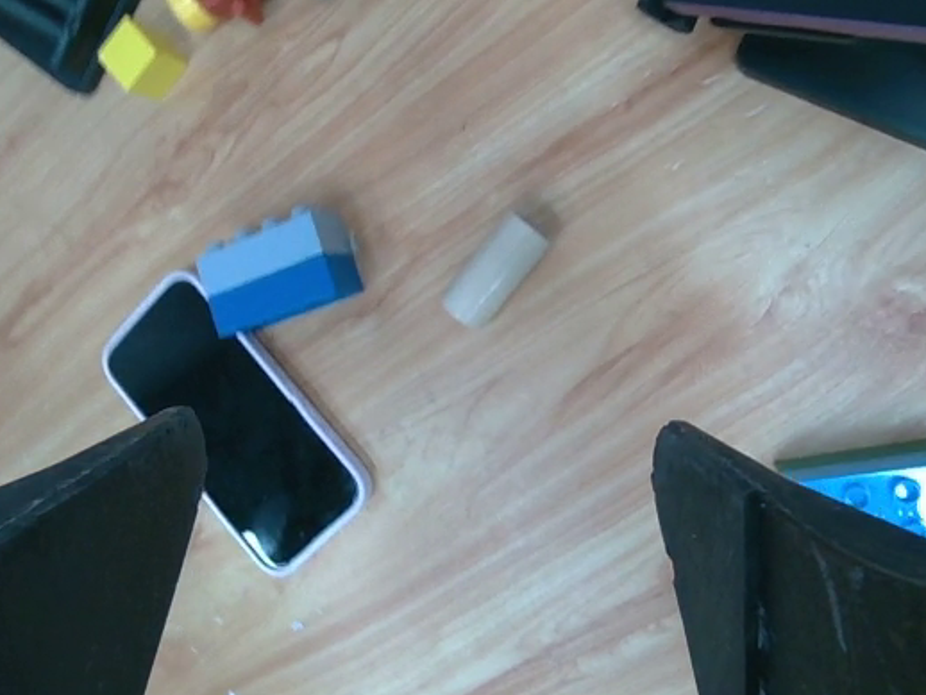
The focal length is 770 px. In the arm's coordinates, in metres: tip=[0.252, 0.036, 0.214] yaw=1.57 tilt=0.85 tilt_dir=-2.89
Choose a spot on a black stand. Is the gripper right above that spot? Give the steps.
Black stand: at (905, 81)
Going straight down, the gripper lands at: (575, 347)
Gap right in the image ≈ 0.127 m
Gap up in the image ≈ 0.103 m
Image right, in the arm's axes = (cos(yaw), sin(yaw)) = (cos(1.57), sin(1.57)) = (0.001, 1.000)
Image up, in the arm's axes = (-sin(yaw), cos(yaw)) = (-1.000, 0.001)
Move = gap right · image right + gap up · image up = 0.127 · (0.001, 1.000) + 0.103 · (-1.000, 0.001) = (-0.103, 0.127) m
Target = tip + move = (0.252, 0.036) + (-0.103, 0.127) = (0.149, 0.163) m
Length of the move = √((-0.103)² + 0.127²) = 0.164 m
Lined up (within 0.02 m)? 0.164 ≥ 0.02, so no
